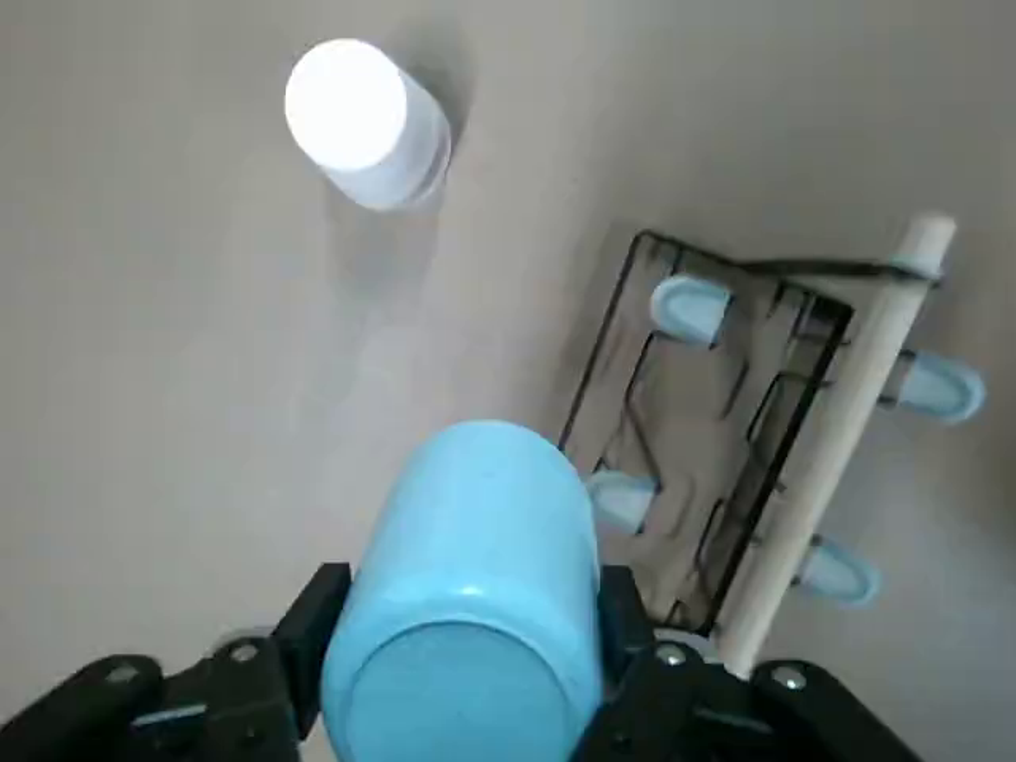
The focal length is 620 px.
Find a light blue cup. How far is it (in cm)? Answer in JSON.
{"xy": [464, 658], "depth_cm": 11.1}
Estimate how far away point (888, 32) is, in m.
0.34
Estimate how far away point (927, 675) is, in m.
0.39
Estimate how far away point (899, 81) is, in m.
0.34
